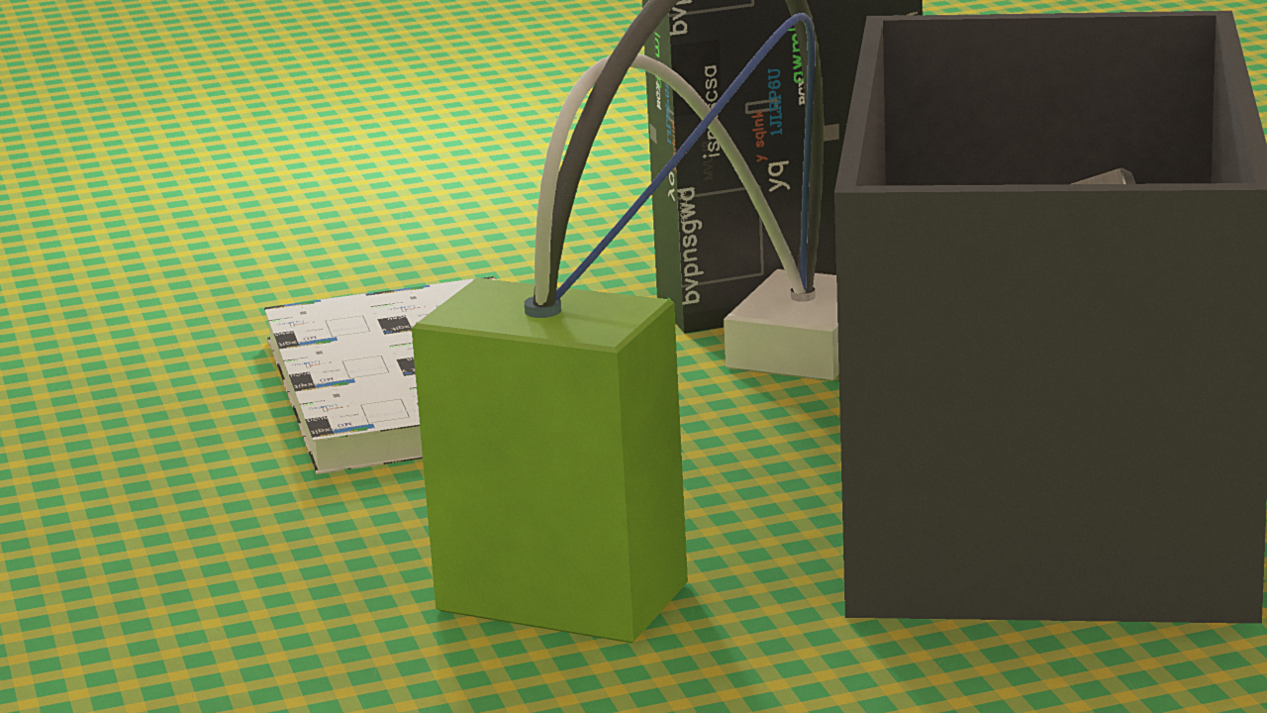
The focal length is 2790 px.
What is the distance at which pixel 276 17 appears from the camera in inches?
97.02

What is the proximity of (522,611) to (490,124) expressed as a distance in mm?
829

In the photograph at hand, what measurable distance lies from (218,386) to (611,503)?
43.2 centimetres

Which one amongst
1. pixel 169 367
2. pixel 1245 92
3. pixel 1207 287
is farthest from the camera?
pixel 169 367

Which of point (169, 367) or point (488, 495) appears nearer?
point (488, 495)

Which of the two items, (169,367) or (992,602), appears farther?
(169,367)

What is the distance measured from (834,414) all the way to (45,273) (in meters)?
0.593

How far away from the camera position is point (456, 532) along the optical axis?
1.369 meters

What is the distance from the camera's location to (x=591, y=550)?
4.396ft

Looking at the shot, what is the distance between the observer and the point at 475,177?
2.023 m

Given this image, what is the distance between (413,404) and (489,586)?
0.774 feet

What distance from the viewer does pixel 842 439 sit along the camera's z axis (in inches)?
52.34

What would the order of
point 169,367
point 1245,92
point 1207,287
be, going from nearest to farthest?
point 1207,287 → point 1245,92 → point 169,367

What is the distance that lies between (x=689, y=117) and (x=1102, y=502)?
44.8 centimetres

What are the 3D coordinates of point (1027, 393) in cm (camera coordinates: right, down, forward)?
(18.5, 1.7, 130.9)

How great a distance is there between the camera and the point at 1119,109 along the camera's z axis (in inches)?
61.01

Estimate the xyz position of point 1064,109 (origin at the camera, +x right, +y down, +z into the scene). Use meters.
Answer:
(0.240, -0.138, 1.554)

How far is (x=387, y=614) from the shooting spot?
54.88 inches

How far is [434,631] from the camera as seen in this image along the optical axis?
137.5cm

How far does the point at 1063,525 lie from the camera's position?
52.45 inches

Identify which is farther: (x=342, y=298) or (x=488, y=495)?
(x=342, y=298)

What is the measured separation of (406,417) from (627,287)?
27.3 cm

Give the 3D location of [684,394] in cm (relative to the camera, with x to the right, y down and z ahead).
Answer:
(3.0, 2.2, 163.3)
